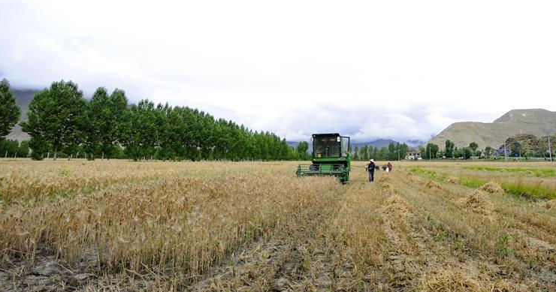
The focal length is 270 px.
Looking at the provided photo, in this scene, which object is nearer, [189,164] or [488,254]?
[488,254]

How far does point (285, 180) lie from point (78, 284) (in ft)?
33.7

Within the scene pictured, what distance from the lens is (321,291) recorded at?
3838mm

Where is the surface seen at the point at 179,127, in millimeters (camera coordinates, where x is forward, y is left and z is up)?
(57602, 21228, 3762)

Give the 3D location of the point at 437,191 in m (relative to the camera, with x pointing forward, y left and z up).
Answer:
(16.84, -9.47, -2.72)

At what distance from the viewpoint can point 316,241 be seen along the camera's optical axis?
19.2ft

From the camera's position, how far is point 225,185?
33.4ft

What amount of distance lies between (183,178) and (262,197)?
5.19m

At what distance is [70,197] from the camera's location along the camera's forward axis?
7.03 m

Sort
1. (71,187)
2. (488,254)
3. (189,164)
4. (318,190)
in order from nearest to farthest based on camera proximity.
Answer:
(488,254)
(71,187)
(318,190)
(189,164)

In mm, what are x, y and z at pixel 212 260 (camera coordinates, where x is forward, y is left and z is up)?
(4586, 1130, -1955)

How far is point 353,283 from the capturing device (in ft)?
13.2

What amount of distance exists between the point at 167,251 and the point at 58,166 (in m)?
17.1

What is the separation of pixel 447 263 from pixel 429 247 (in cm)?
94

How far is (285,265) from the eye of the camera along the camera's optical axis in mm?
4700

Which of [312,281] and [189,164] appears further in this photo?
[189,164]

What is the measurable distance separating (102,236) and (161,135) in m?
53.3

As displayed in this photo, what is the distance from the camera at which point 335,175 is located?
17.8 m

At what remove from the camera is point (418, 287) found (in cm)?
387

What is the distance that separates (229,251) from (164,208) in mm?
2071

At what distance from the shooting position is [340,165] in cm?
1861

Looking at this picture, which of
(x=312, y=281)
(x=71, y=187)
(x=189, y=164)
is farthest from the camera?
(x=189, y=164)

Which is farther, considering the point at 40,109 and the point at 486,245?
the point at 40,109
